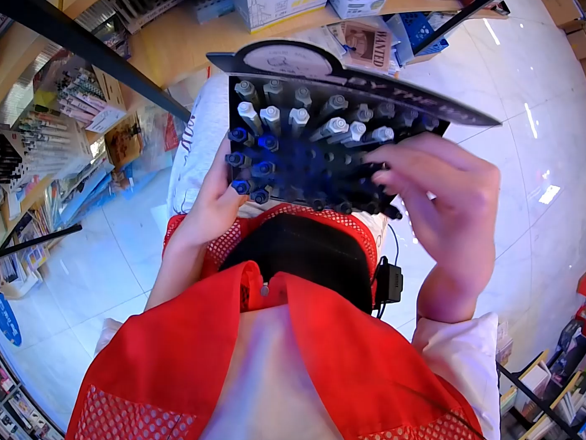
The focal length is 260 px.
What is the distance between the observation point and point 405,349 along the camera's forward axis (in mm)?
224

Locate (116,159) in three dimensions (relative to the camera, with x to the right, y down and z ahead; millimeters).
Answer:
(-685, -235, 806)

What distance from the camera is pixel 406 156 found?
136 millimetres

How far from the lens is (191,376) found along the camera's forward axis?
15.4cm

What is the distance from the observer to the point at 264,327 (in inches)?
8.83

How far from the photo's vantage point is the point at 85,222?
2.968 feet

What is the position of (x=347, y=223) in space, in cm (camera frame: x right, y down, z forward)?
(9.3, 0.6, 42.8)

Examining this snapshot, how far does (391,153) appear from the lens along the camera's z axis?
143mm

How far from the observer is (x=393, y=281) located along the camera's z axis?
0.47m

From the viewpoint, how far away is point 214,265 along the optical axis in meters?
0.36

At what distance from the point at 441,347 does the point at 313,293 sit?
157 mm

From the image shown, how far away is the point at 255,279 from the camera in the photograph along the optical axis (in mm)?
265

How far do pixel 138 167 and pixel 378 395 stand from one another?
99.8 cm

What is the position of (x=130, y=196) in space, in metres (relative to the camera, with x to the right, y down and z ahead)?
(-0.660, -0.097, 0.890)
